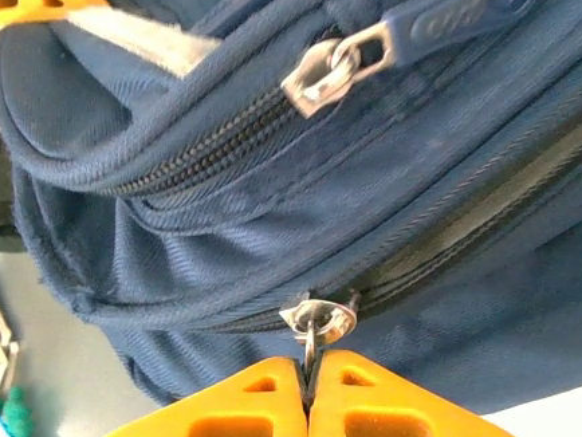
point (382,232) vs point (321,405), which is further away Point (382,232)
how far point (136,290) from point (160,224)
I need it in metres. 0.018 metres
how far is it point (44,66) to point (162,315)
I need it in metres. 0.072 metres
I'd like the distance from the camera to point (160,224). I need it in metres. 0.120 metres
Please compute the straight-line distance between point (321,405) and point (448,406). I need it in metres. 0.018 metres
Along the viewing direction, how far away is point (162,315)? I need it in metres. 0.120 metres
What's farther from the viewpoint: point (44,66) or point (448,406)? Point (44,66)
